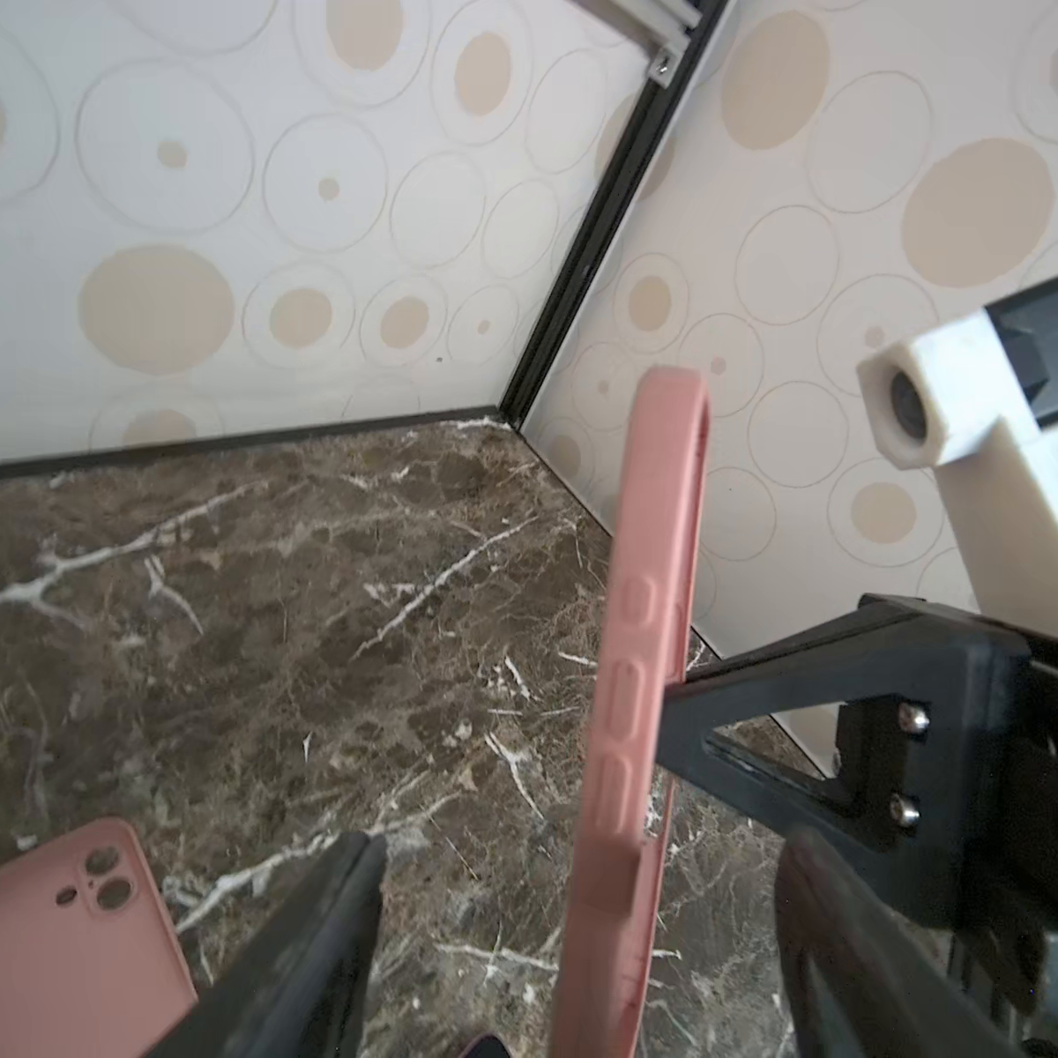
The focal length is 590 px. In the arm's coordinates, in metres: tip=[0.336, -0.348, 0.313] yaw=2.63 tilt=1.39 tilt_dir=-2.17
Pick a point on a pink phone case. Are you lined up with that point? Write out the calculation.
Pink phone case: at (65, 975)
Where the gripper would land if it went straight down: (567, 871)
Gap right in the image: about -0.106 m
Gap up in the image: about 0.055 m (measured in the arm's xy plane; from this camera angle, the point appears below the landing spot)
Image right, in the arm's axes = (cos(yaw), sin(yaw)) = (cos(2.63), sin(2.63)) = (-0.872, 0.490)
Image up, in the arm's axes = (-sin(yaw), cos(yaw)) = (-0.490, -0.872)
Move = gap right * image right + gap up * image up = -0.106 * (-0.872, 0.490) + 0.055 * (-0.490, -0.872) = (0.065, -0.100) m
New position = tip + move = (0.336, -0.348) + (0.065, -0.100) = (0.401, -0.448) m
Length of the move = sqrt(0.065^2 + (-0.100)^2) = 0.119 m
Lined up (within 0.02 m)? 0.119 >= 0.02, so no
